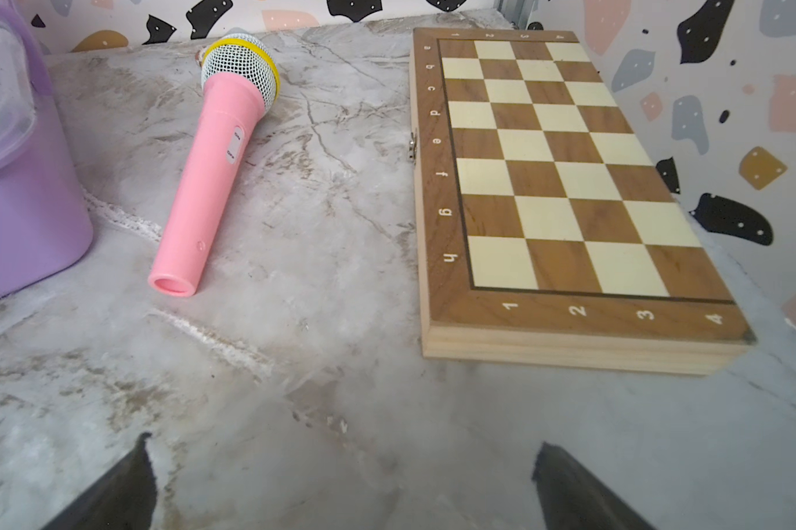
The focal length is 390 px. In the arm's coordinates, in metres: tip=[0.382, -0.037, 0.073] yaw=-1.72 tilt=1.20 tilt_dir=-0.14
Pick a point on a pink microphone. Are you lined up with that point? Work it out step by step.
Pink microphone: at (214, 159)
Spot straight below the gripper: (351, 518)
Error right in the picture: about -0.076 m
Error up in the picture: about 0.152 m
Picture right, in the arm's axes = (cos(yaw), sin(yaw)) = (cos(-1.72), sin(-1.72)) = (-0.149, -0.989)
Picture up, in the arm's axes = (-sin(yaw), cos(yaw)) = (0.989, -0.149)
Move = error right * picture right + error up * picture up = -0.076 * (-0.149, -0.989) + 0.152 * (0.989, -0.149) = (0.162, 0.053) m
Goal = tip + move = (0.382, -0.037) + (0.162, 0.053) = (0.544, 0.016) m
Length of the move = sqrt(0.162^2 + 0.053^2) = 0.170 m
Lined up (within 0.02 m)? 0.170 >= 0.02, so no
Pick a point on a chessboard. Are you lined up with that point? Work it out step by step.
Chessboard: at (564, 173)
Spot straight below the gripper: (351, 518)
Error right in the picture: about 0.110 m
Error up in the picture: about 0.137 m
Picture right, in the arm's axes = (cos(yaw), sin(yaw)) = (cos(-1.72), sin(-1.72)) = (-0.149, -0.989)
Picture up, in the arm's axes = (-sin(yaw), cos(yaw)) = (0.989, -0.149)
Move = error right * picture right + error up * picture up = 0.110 * (-0.149, -0.989) + 0.137 * (0.989, -0.149) = (0.119, -0.129) m
Goal = tip + move = (0.382, -0.037) + (0.119, -0.129) = (0.501, -0.166) m
Length of the move = sqrt(0.119^2 + (-0.129)^2) = 0.176 m
Lined up (within 0.02 m)? 0.176 >= 0.02, so no
